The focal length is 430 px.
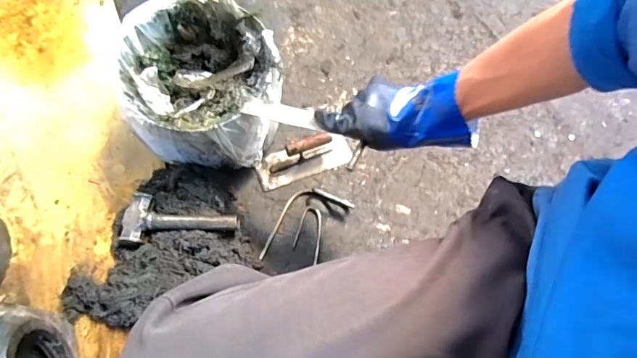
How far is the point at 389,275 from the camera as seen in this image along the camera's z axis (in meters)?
0.331

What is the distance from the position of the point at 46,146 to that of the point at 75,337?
0.427 m

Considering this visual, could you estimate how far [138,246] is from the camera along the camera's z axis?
80.8cm

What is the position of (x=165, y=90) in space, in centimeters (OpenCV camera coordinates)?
(-31.8, -18.3, 89.0)

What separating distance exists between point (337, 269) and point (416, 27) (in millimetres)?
883

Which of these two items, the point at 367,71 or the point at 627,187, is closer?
the point at 627,187

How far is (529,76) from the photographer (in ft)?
1.444

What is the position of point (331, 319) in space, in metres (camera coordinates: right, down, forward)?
(0.009, 0.097, 0.294)

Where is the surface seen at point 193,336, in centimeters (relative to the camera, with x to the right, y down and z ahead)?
(-7.9, 10.0, 27.0)

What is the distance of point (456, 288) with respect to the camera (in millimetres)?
335

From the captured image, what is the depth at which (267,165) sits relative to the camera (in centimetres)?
89.5

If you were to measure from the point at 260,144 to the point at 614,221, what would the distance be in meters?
0.638

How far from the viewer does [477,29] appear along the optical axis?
1.066m

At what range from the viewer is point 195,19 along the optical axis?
88.2 centimetres

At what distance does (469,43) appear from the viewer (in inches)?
41.17

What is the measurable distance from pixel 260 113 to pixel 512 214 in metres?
0.444

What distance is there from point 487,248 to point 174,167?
2.259 feet

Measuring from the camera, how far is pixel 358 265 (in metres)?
0.339

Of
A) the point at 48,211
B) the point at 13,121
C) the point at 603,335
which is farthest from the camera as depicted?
the point at 13,121

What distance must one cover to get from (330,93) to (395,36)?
0.230 metres

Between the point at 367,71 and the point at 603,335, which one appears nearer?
the point at 603,335

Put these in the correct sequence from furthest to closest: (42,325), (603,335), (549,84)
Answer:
(42,325), (549,84), (603,335)

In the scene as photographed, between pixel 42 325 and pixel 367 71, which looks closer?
pixel 42 325
